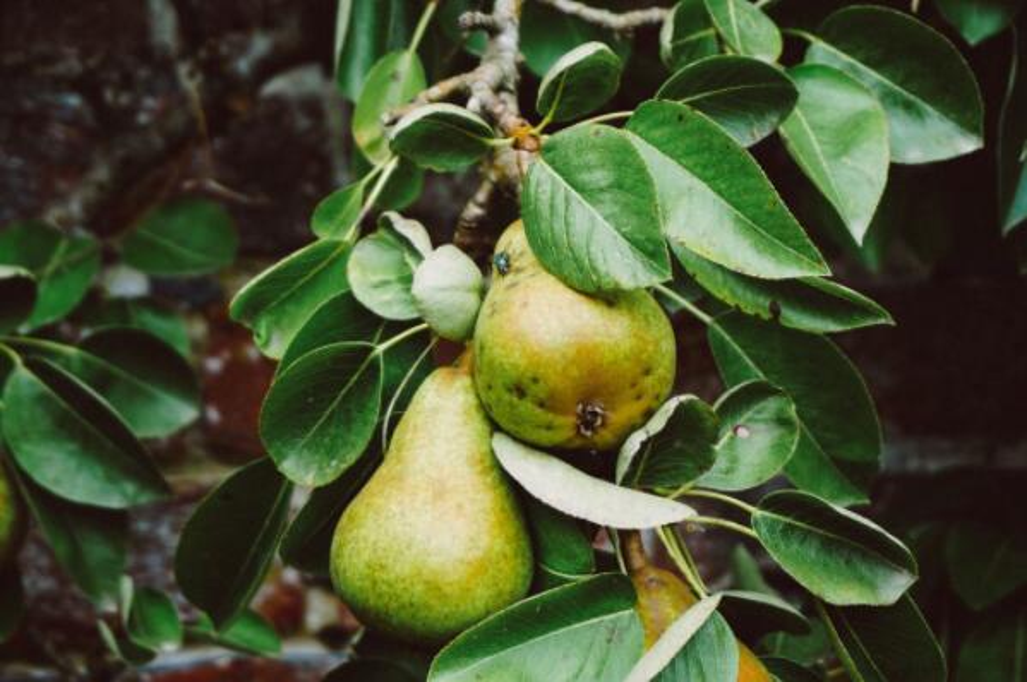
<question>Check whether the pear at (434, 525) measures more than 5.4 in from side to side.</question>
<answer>no</answer>
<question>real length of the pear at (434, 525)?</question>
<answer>3.6 in</answer>
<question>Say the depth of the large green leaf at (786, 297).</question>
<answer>22.5 in</answer>
